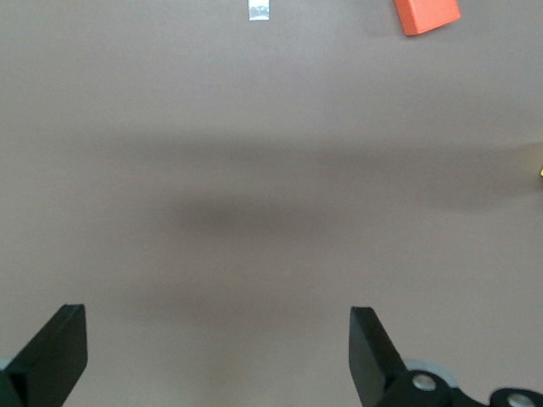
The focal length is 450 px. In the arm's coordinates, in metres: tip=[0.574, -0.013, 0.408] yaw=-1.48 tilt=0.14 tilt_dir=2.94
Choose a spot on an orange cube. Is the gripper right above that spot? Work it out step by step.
Orange cube: at (426, 6)
Spot straight below the gripper: (252, 123)
Error right in the picture ≈ 0.195 m
Error up in the picture ≈ 0.137 m
Picture right, in the arm's axes = (cos(yaw), sin(yaw)) = (cos(-1.48), sin(-1.48)) = (0.091, -0.996)
Picture up, in the arm's axes = (-sin(yaw), cos(yaw)) = (0.996, 0.091)
Move = error right × picture right + error up × picture up = 0.195 × (0.091, -0.996) + 0.137 × (0.996, 0.091) = (0.154, -0.182) m
Goal = tip + move = (0.574, -0.013) + (0.154, -0.182) = (0.728, -0.195) m
Distance to move = √(0.154² + (-0.182)²) = 0.238 m
Lined up (within 0.02 m)? 0.238 ≥ 0.02, so no
